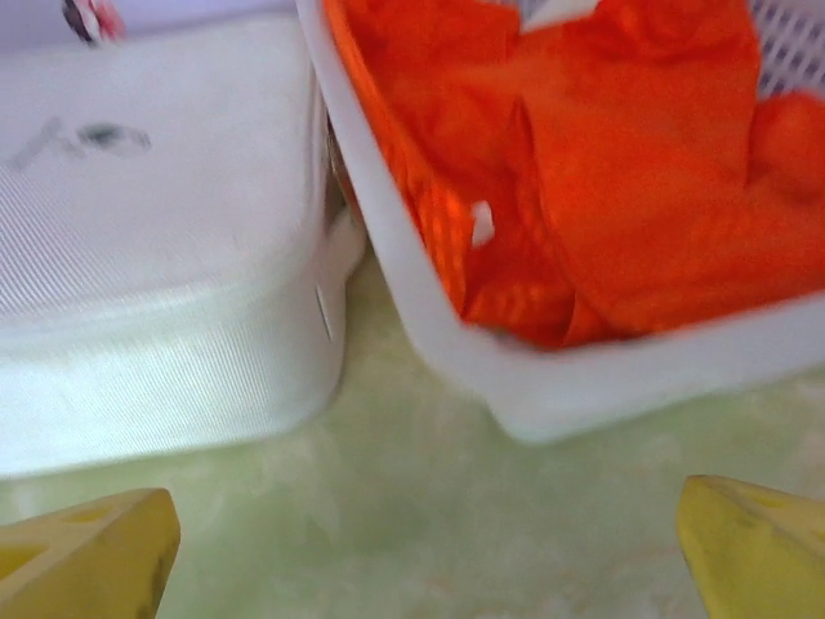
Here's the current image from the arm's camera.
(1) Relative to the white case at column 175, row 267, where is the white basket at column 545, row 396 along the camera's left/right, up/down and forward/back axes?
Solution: 11 cm to the right, 3 cm down and 6 cm back
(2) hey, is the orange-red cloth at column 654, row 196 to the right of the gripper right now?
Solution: yes
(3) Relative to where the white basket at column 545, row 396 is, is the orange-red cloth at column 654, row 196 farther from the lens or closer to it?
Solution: farther
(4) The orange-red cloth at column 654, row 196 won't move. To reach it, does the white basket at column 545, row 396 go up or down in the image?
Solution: up
